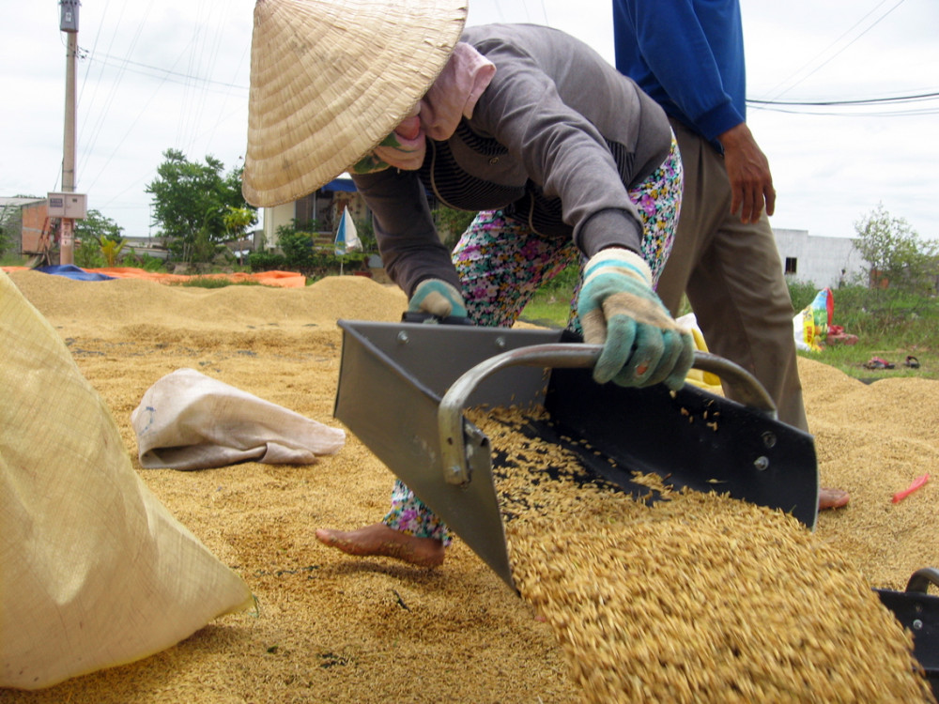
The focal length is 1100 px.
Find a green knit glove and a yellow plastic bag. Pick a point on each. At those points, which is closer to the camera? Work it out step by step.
Green knit glove: pixel (630, 324), depth ≈ 146.5 cm
Yellow plastic bag: pixel (700, 346), depth ≈ 295.6 cm
Comparison: 146.5 < 295.6
Answer: green knit glove
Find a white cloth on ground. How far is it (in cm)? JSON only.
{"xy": [223, 427], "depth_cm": 243.7}
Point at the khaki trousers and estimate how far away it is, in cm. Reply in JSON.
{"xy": [732, 281], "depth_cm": 218.3}
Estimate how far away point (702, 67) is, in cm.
203.6
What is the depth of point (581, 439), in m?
1.859
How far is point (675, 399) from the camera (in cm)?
170.6
